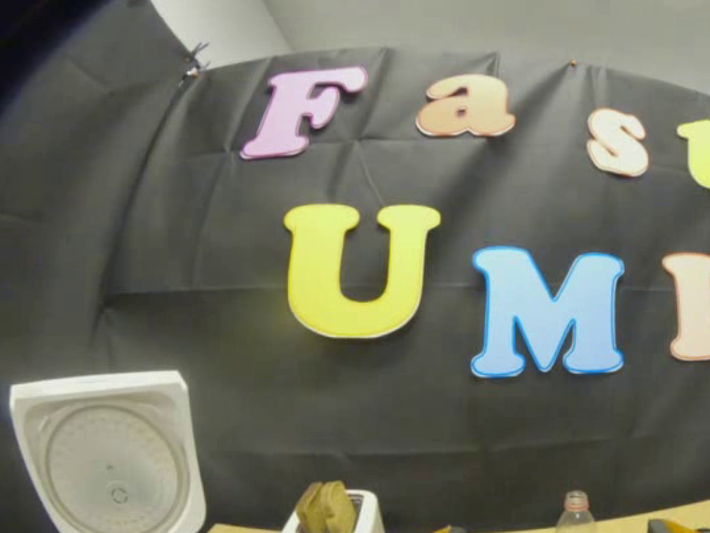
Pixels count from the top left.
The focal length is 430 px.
(1) Is it point x=396, y=527 or point x=664, y=125 that's closer to the camera?
Solution: point x=396, y=527
(2) how far apart point x=427, y=370 and point x=462, y=129
Solution: 70.3 cm
(3) Range to point x=693, y=150?
Solution: 90.9 cm
(4) i need the depth for point x=462, y=129
Solution: 105.5 cm
(5) Distance from point x=485, y=499 to point x=606, y=133?
Solution: 115.3 cm
(6) How far away from the viewer does point x=606, y=133 sit?
Solution: 98.1 cm
